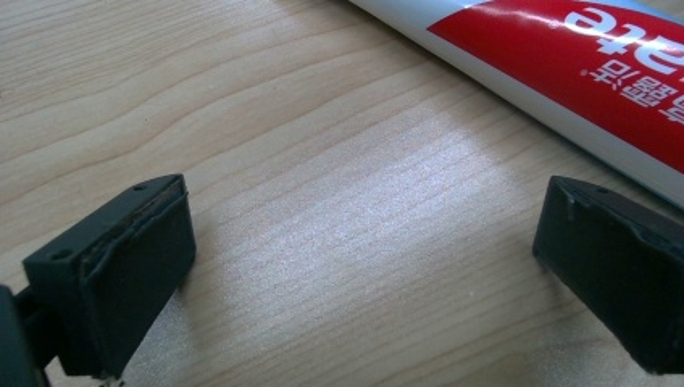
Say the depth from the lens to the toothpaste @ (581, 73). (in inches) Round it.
Roughly 4 in.
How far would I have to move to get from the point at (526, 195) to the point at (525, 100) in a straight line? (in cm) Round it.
Roughly 3 cm.
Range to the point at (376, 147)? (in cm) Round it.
Roughly 11 cm.
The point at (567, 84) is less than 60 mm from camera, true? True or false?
False.
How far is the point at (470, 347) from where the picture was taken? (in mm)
Roughly 91 mm.
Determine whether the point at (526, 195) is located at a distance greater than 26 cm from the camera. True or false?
False.
